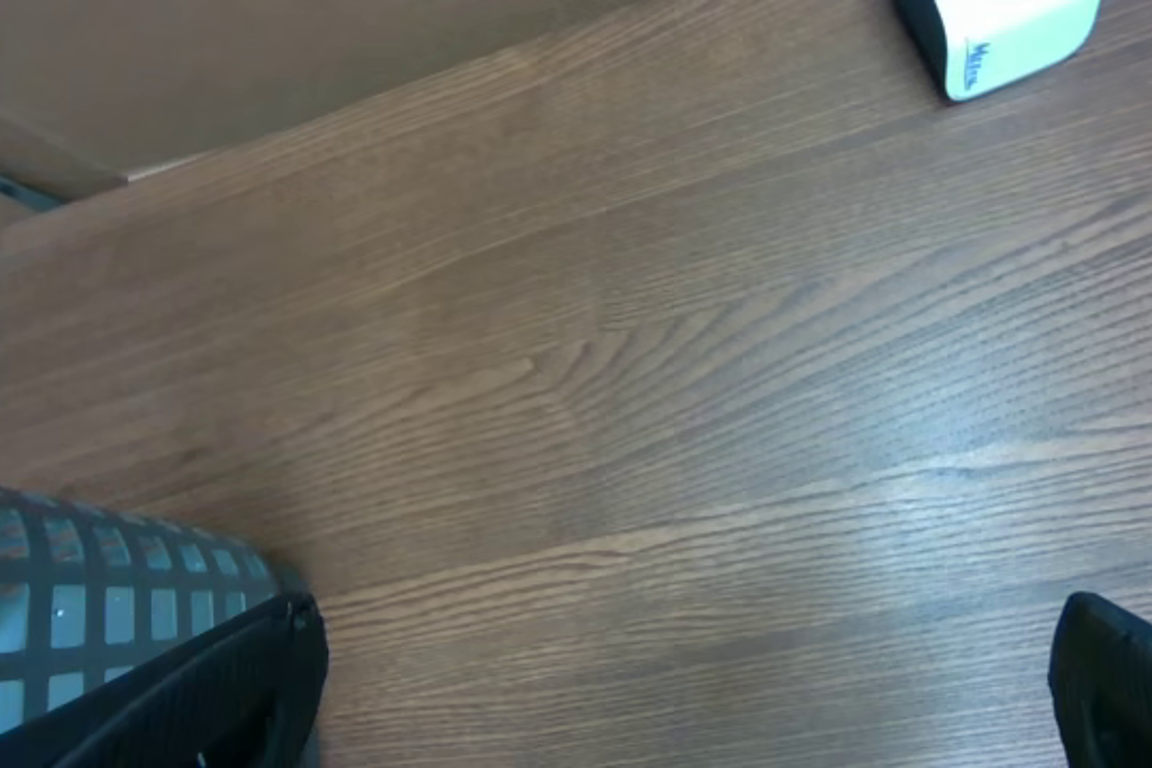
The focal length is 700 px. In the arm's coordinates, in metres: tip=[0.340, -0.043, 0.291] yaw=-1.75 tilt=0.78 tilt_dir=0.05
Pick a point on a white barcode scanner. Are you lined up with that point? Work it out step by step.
White barcode scanner: pixel (988, 41)
Going straight down, the gripper lands at: (792, 609)
Gap right in the picture ≈ 0.125 m
Gap up in the picture ≈ 0.308 m
Picture right, in the arm's axes = (cos(yaw), sin(yaw)) = (cos(-1.75), sin(-1.75)) = (-0.178, -0.984)
Picture up, in the arm's axes = (-sin(yaw), cos(yaw)) = (0.984, -0.178)
Move = gap right · picture right + gap up · picture up = 0.125 · (-0.178, -0.984) + 0.308 · (0.984, -0.178) = (0.281, -0.178) m
Goal = tip + move = (0.340, -0.043) + (0.281, -0.178) = (0.621, -0.221) m
Distance to move = √(0.281² + (-0.178)²) = 0.333 m
Lined up (within 0.02 m)? 0.333 ≥ 0.02, so no
